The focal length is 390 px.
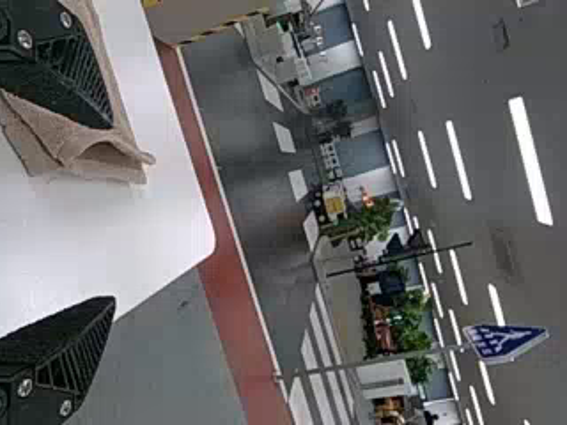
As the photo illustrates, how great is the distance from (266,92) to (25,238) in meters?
7.41

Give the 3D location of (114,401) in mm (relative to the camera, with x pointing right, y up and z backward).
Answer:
(-635, -707, -1398)

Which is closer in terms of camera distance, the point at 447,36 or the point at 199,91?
the point at 199,91

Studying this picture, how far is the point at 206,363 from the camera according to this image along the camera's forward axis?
2.18 m

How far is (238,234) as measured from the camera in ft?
11.03

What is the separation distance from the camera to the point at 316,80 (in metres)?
14.92

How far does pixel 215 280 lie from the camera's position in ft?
8.55

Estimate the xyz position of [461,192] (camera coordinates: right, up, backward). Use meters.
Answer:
(3.033, 0.350, -6.753)

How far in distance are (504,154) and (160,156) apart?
4.78m

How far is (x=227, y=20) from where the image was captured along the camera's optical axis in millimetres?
2791

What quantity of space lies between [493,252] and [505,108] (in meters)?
2.60

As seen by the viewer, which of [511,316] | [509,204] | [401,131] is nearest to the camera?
[509,204]

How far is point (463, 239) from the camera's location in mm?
7616

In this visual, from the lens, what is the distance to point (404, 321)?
43.386ft

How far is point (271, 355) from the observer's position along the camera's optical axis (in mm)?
3361

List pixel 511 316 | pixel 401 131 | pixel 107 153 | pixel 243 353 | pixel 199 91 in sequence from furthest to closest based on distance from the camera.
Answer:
pixel 401 131
pixel 511 316
pixel 199 91
pixel 243 353
pixel 107 153

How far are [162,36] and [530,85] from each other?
10.207 feet

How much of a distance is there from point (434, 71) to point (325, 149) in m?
9.58

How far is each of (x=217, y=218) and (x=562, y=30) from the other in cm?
282.1

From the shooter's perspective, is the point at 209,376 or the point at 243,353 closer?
the point at 209,376

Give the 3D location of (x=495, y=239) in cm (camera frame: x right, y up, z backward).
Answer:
(298.6, -38.9, -560.8)

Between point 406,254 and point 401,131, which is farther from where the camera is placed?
point 401,131

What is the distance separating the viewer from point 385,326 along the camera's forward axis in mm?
12417
